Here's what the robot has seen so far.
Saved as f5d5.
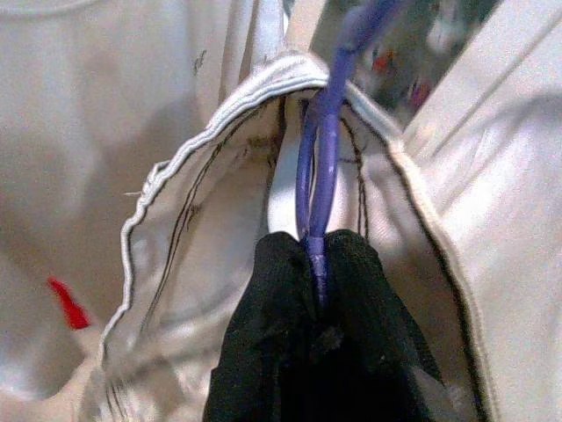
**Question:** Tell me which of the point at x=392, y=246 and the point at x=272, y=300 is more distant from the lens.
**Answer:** point at x=392, y=246

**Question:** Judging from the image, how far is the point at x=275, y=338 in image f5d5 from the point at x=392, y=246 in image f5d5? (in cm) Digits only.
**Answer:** 5.6

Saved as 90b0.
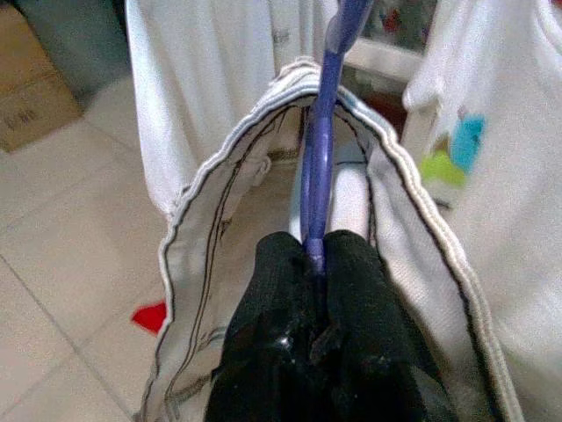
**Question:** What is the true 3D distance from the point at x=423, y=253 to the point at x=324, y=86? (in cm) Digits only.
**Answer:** 4.9

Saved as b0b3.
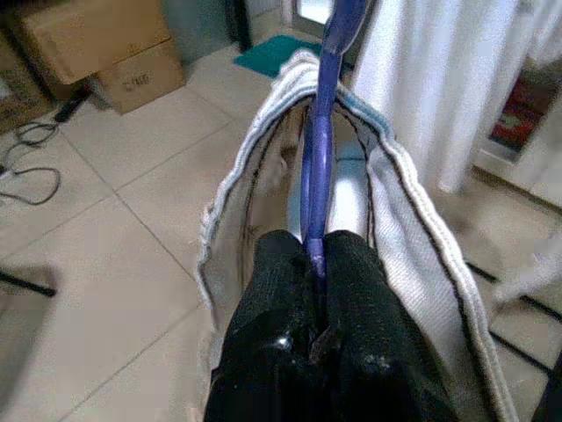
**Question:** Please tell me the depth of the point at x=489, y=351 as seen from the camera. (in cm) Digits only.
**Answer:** 7.5

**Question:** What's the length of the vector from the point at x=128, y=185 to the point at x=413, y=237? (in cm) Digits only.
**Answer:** 115.6

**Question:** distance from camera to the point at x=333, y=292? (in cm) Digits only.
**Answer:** 7.0

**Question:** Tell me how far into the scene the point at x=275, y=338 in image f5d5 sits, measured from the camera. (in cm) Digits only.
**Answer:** 6.2

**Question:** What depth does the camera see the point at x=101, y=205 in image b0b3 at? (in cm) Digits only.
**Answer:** 107.9

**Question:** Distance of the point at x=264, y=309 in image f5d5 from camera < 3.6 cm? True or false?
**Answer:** false

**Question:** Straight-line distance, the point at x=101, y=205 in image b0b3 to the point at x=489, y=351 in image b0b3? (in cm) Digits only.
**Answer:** 116.9

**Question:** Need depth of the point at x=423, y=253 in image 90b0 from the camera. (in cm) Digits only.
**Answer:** 8.8

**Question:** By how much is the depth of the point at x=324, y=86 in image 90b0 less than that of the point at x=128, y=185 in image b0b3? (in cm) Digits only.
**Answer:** 103.2

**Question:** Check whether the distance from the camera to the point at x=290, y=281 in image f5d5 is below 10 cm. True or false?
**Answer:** true

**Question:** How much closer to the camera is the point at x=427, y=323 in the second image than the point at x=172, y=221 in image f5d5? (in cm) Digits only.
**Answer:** 4.7

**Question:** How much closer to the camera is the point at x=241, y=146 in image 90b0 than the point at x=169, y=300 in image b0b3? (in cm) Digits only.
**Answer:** 76.1

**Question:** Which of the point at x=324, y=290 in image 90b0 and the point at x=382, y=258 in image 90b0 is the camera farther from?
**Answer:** point at x=382, y=258 in image 90b0

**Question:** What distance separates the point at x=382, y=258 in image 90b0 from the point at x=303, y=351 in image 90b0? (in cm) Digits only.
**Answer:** 4.8

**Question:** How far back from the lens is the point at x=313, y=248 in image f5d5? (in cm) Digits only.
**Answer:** 8.7

